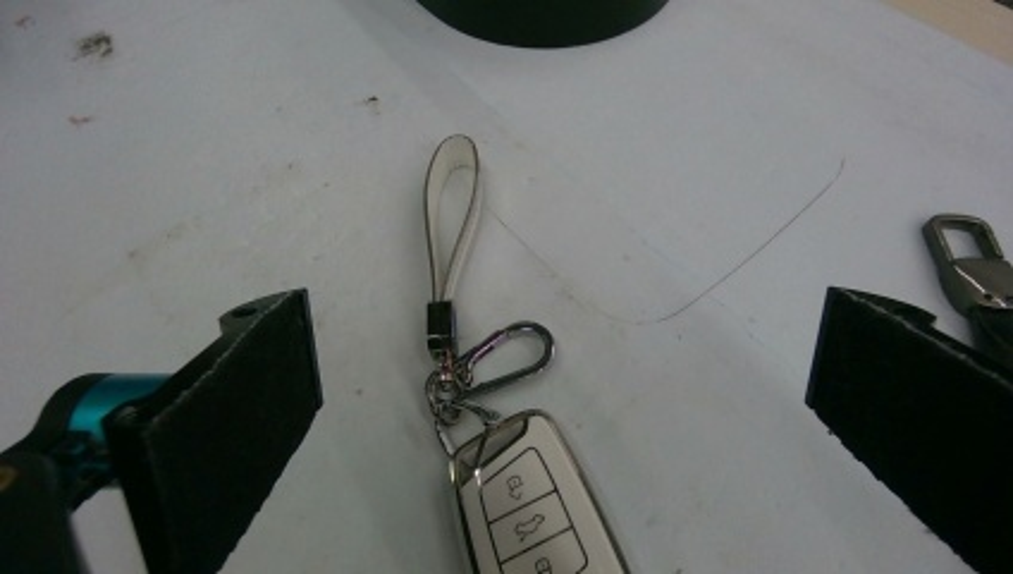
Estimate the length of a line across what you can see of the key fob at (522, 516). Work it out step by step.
Real span ≈ 3.7 cm
Opposite edges: (464, 545), (587, 485)
Span in the image = √((587 - 464)² + (545 - 485)²) = 137 px
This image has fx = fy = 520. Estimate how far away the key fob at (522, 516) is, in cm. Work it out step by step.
Distance from the camera = focal length · real span / span in the image = 520 · 3.7 / 137 = 14.0 cm
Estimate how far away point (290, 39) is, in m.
0.266
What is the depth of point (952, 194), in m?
0.208
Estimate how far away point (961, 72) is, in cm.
24.2
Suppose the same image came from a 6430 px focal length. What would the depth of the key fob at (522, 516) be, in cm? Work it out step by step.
Distance from the camera = focal length · real span / span in the image = 6430 · 3.7 / 137 = 173.7 cm
